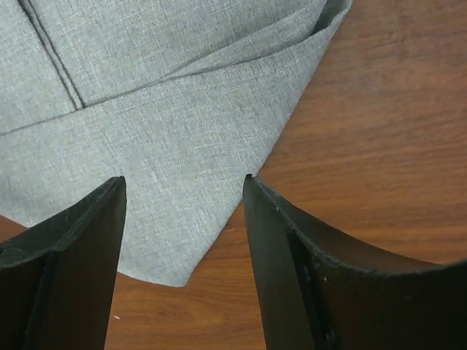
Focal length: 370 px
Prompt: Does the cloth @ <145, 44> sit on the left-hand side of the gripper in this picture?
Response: yep

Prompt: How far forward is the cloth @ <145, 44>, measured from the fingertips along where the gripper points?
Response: 0.101 metres

